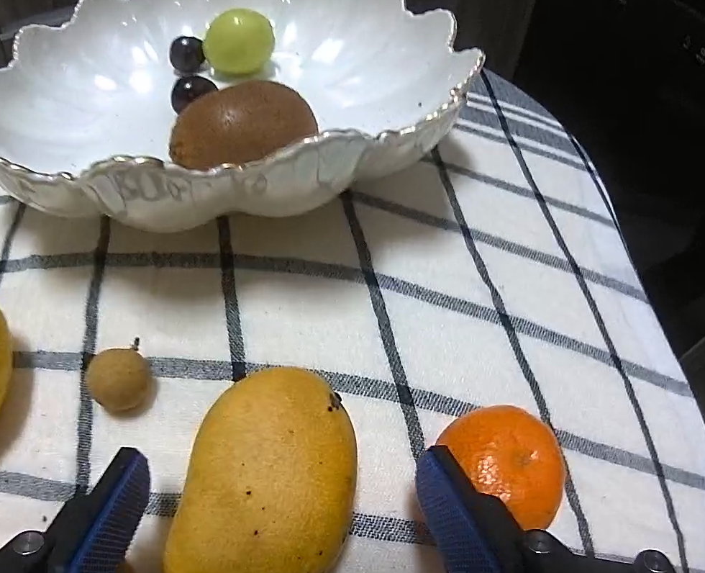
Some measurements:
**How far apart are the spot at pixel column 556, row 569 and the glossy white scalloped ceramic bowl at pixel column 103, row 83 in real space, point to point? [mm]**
342 millimeters

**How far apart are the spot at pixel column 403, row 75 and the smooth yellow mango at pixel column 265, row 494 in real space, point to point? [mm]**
246 millimeters

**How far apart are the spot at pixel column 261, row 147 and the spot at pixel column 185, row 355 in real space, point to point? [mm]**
86 millimeters

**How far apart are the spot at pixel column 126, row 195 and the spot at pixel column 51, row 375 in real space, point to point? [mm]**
78 millimeters

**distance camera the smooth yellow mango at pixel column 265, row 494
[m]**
0.100 meters

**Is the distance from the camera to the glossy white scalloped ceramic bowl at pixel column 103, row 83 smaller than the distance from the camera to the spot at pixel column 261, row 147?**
no

